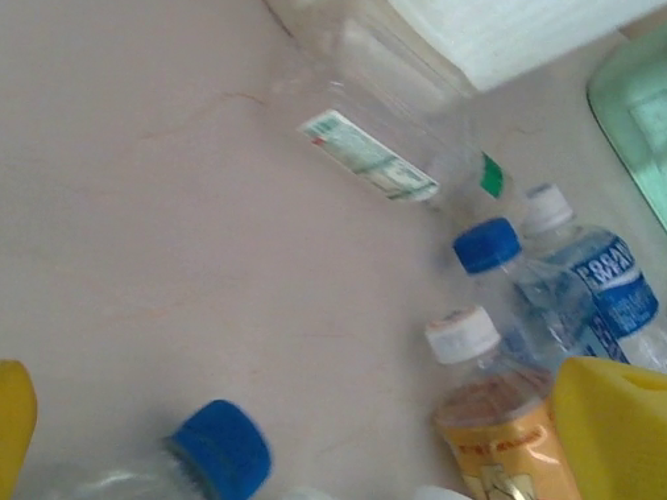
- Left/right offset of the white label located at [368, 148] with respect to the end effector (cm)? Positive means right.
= 3.7
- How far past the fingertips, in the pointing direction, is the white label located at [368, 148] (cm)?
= 15.6
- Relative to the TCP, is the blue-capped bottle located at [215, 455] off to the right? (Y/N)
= N
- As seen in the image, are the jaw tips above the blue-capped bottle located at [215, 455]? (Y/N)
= Y
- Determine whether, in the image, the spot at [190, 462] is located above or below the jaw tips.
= below
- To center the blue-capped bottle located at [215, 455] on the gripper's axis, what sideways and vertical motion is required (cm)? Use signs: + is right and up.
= (-2.2, -6.3)
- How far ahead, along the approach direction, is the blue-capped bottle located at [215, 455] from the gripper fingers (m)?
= 0.033
